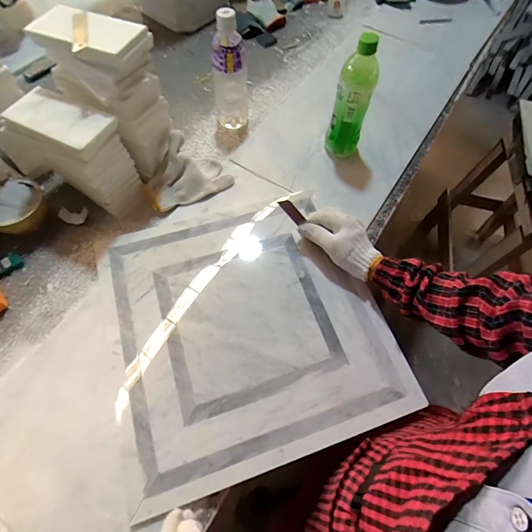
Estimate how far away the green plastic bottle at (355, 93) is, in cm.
60.4
